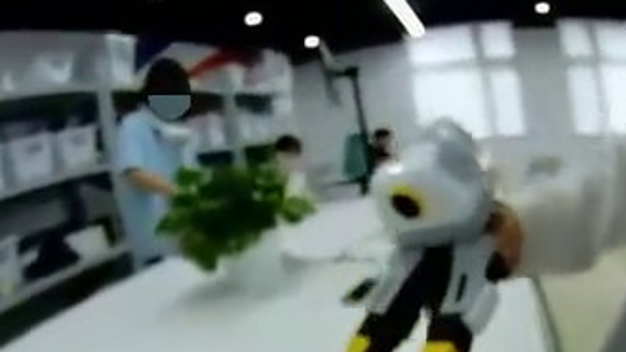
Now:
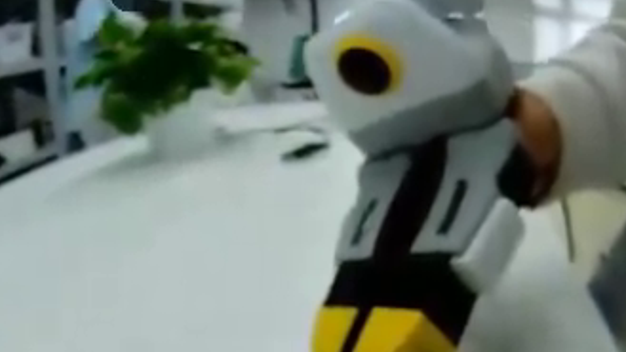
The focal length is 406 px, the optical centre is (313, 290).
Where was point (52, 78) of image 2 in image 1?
[118, 179]
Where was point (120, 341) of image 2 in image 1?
out of view
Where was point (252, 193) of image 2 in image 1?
[320, 343]
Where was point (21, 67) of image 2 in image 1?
[88, 169]
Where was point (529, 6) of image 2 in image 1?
[561, 58]
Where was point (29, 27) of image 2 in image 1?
[92, 130]
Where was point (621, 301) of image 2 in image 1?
out of view
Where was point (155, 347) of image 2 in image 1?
out of view
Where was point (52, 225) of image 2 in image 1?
out of view
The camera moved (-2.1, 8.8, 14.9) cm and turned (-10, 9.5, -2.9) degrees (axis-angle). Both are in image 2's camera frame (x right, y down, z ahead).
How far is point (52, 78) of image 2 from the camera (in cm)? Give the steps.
Match in image 1: (118, 179)
Lens distortion: too large to triangulate
Depth by eye ≈ 171.5 cm
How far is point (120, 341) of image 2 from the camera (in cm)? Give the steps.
Match in image 1: out of view, so can't triangulate
Depth by eye ≈ 22.6 cm
